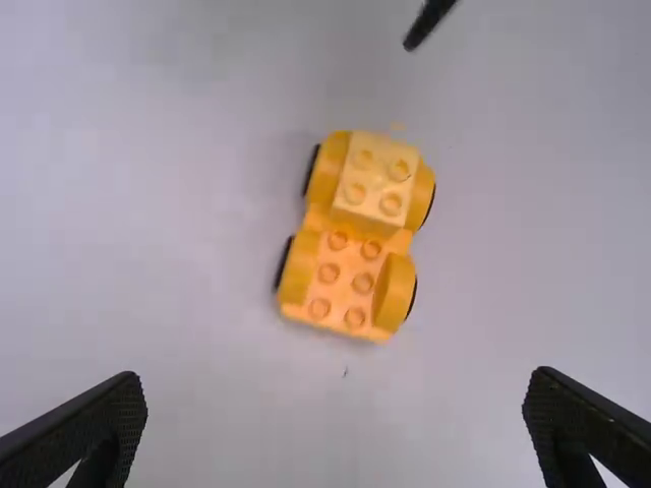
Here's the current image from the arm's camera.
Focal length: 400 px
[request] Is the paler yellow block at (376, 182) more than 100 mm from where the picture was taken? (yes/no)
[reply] yes
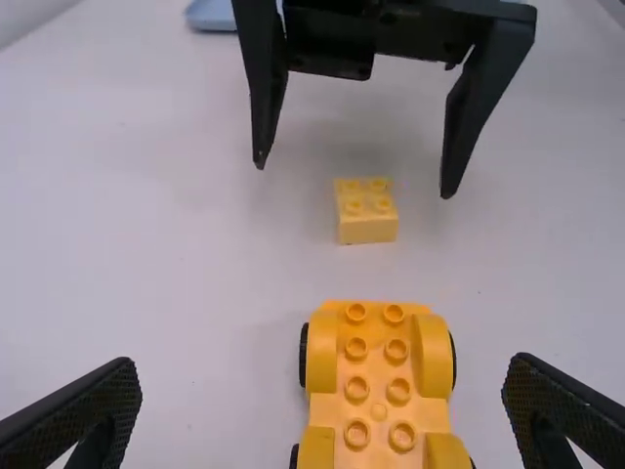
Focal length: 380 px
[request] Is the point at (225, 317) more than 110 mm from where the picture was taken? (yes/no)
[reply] yes
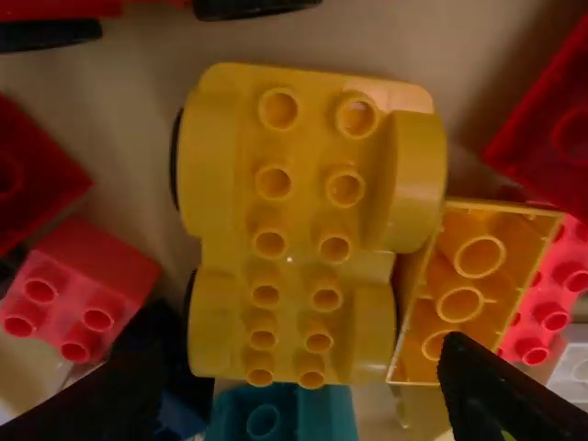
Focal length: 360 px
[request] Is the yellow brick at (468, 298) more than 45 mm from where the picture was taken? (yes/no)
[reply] yes
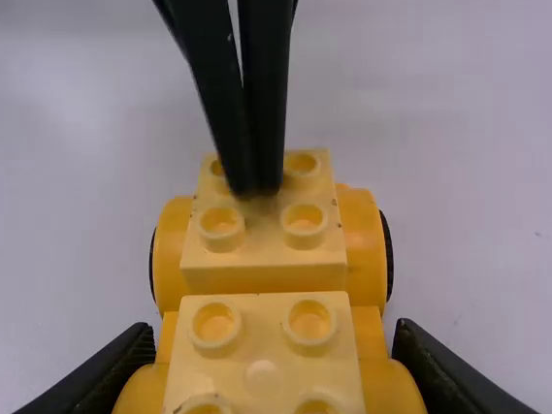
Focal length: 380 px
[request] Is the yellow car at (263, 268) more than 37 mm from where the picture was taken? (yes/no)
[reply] yes
